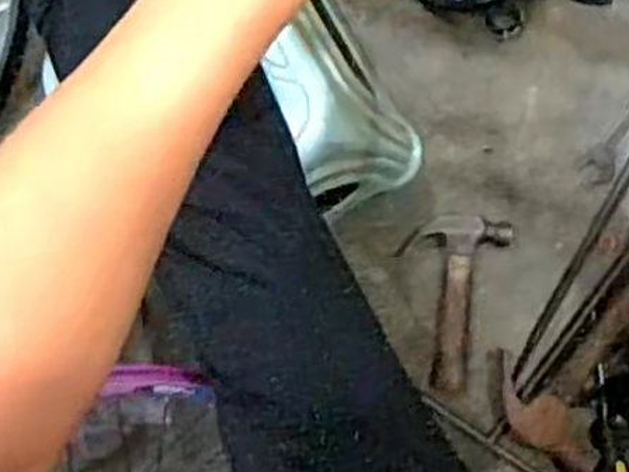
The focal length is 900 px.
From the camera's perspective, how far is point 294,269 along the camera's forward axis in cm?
70.2

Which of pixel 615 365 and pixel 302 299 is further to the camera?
pixel 615 365

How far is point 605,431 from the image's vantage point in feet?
2.85

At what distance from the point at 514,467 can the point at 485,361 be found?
108mm

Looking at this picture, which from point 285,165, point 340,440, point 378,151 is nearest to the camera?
point 340,440

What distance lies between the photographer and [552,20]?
0.89 metres

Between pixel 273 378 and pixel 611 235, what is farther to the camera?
pixel 611 235

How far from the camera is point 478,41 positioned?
0.91m

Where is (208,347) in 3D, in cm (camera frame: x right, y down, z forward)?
(-7.9, 8.3, 67.3)

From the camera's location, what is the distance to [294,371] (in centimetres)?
66.9

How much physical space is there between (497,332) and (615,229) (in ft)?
0.50

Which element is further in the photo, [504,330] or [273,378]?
[504,330]

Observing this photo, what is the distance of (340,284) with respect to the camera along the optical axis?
2.289 ft

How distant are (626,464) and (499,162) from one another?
322mm

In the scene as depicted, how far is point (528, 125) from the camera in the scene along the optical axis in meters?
0.90

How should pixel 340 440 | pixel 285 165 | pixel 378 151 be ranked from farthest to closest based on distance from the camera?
pixel 378 151, pixel 285 165, pixel 340 440

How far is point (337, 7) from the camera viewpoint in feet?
2.99

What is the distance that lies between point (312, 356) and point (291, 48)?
0.25 meters

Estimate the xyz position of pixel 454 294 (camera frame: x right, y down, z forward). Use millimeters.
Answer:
(140, 58, 899)

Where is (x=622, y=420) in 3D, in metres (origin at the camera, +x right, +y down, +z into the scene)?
(0.300, 0.180, 0.865)

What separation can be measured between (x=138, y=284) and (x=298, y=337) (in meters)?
0.33

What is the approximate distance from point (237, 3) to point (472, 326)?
0.60 metres

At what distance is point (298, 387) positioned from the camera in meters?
0.66
